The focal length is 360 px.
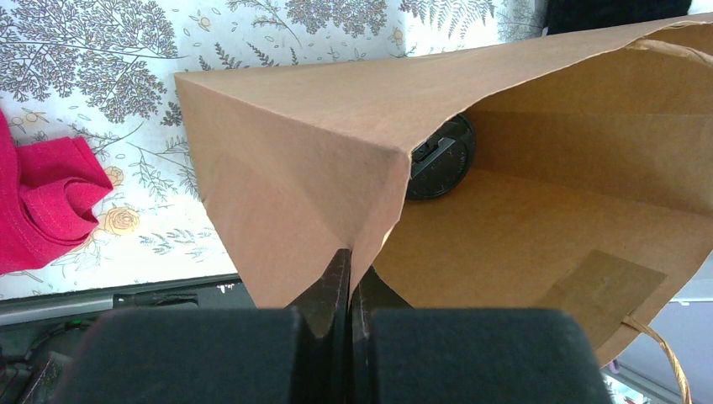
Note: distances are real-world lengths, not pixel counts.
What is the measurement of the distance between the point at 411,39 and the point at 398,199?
0.392 m

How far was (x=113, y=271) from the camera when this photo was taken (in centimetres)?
32.6

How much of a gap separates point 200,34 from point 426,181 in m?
0.241

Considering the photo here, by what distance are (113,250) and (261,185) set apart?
8.68 inches

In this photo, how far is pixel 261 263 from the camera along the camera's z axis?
0.642 feet

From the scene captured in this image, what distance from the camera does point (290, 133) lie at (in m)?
0.137

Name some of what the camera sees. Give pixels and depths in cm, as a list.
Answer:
- black lid (441,161): 28.9 cm
- paper bag (287,168): 15.4 cm

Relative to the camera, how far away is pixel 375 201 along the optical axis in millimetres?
105

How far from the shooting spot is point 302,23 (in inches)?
14.38

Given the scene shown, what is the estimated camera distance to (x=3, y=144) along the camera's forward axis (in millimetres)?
261

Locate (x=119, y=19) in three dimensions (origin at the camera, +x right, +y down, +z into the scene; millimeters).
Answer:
(-196, -153, 293)

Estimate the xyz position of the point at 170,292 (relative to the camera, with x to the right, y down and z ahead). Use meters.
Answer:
(-0.185, 0.085, 0.353)

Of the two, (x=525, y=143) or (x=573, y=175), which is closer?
(x=573, y=175)

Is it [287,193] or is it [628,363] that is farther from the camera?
[628,363]

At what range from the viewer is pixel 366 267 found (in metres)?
0.111

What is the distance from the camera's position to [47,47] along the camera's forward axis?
27.5 cm

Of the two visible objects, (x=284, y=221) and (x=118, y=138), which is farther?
(x=118, y=138)

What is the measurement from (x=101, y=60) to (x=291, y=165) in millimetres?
255
